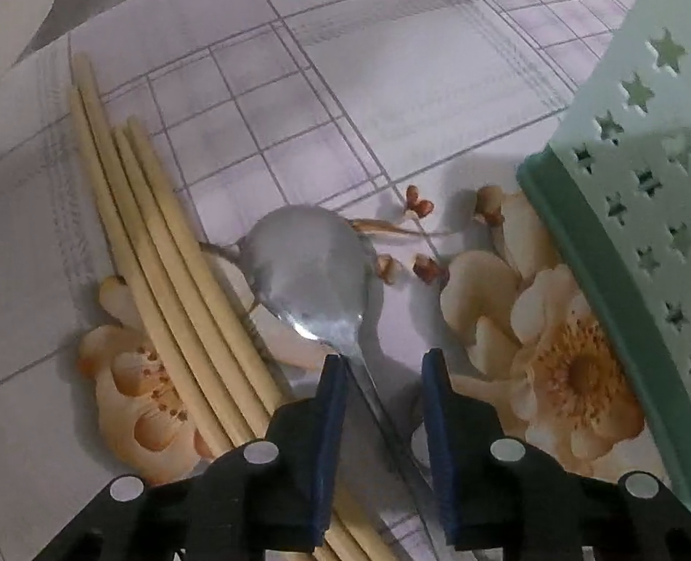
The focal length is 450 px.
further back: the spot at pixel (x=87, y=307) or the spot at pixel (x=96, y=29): The spot at pixel (x=96, y=29).
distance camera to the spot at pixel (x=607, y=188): 119 millimeters.
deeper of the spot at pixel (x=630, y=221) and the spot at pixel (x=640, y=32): The spot at pixel (x=630, y=221).
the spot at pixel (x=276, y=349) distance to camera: 144 millimeters.
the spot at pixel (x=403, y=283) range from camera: 151 millimeters.
